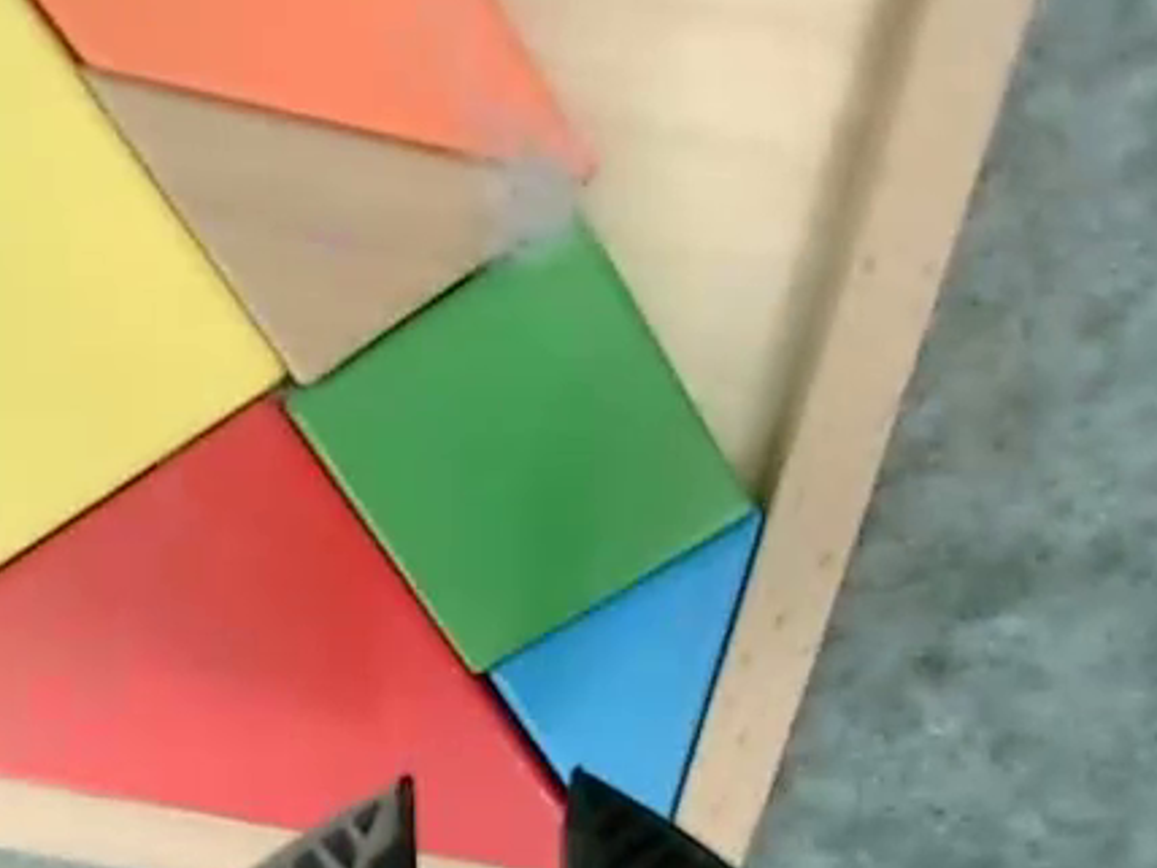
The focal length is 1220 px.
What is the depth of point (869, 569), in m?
0.136
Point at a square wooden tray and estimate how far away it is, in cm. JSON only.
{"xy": [871, 428], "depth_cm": 12.4}
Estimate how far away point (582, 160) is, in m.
0.111
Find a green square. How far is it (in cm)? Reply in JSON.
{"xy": [506, 439], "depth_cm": 12.4}
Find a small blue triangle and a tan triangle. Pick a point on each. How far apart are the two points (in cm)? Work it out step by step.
Small blue triangle: at (628, 674), depth ≈ 14.0 cm
Tan triangle: at (306, 212), depth ≈ 11.1 cm
Gap across the image ≈ 5.4 cm
Depth gap = 14.0 − 11.1 = 2.9 cm
Distance = √(gap across the image² + depth gap²) = √(5.4² + 2.9²) = 6.1 cm
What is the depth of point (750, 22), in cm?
10.7
